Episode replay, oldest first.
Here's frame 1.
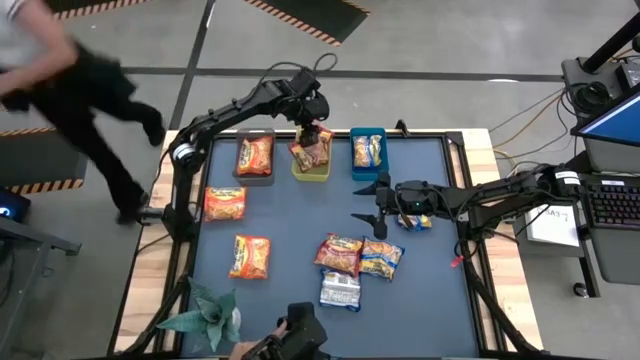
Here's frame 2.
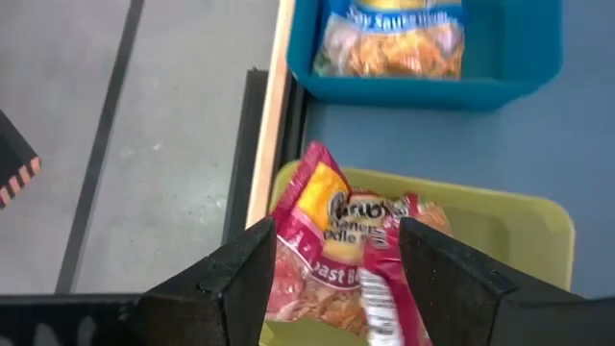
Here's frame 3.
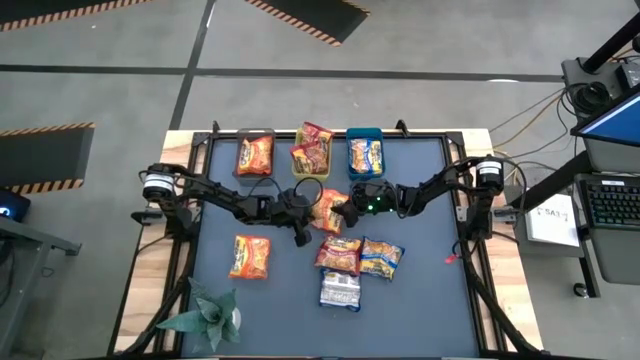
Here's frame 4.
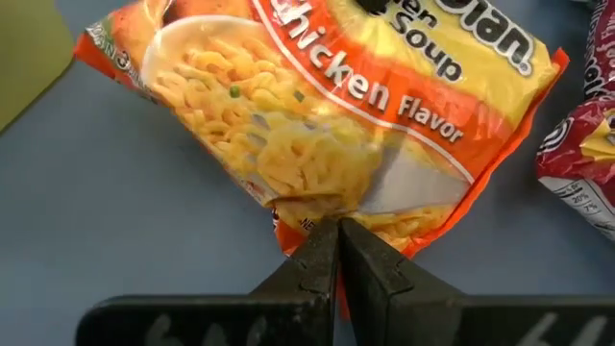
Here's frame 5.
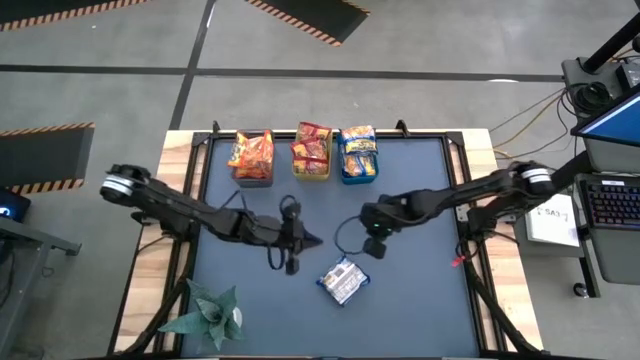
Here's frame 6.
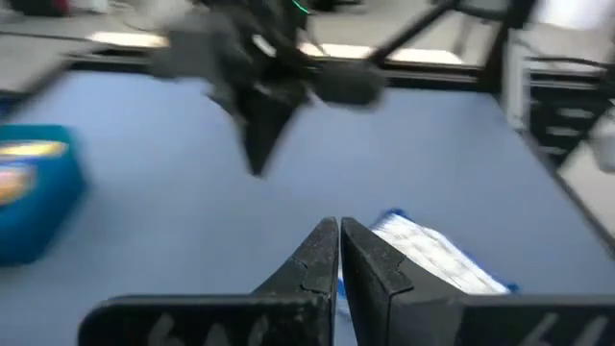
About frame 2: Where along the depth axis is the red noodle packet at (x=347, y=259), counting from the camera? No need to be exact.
0.21 m.
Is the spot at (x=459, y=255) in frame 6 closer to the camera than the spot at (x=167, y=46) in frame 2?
Yes.
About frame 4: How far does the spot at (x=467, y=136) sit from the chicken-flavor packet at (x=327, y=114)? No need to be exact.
0.04 m.
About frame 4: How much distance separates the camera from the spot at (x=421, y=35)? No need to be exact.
0.10 m.
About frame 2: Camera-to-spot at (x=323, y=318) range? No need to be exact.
0.20 m.
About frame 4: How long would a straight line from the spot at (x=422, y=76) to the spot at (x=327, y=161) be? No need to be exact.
0.04 m.
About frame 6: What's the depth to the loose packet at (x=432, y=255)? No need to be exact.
0.26 m.
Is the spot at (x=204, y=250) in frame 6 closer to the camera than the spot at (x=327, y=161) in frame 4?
No.
